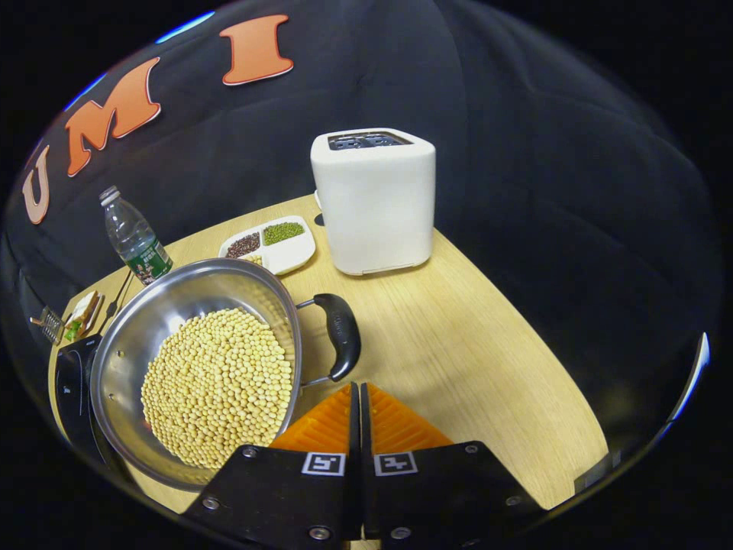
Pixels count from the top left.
Check: the spot at (279, 318) nearer than 20 inches to camera? Answer in JSON. Answer: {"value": true}
Measure how far the table at (477, 344) and the spot at (185, 271) are from each other. Answer in inches. Answer in JSON. Answer: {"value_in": 13.6}
how far away is the table at (477, 344) from the camera in this shot
Answer in inches. Answer in JSON. Answer: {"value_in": 8.4}
please estimate depth for the spot at (473, 417)
Answer in inches. Answer in JSON. Answer: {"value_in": 6.2}
What's the camera depth reading for the spot at (185, 271)? Answer in inches. Answer in JSON. Answer: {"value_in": 9.6}
Which lies at a shorter distance from the camera: the spot at (363, 245) or the spot at (166, 189)? Answer in JSON. Answer: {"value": "spot at (363, 245)"}
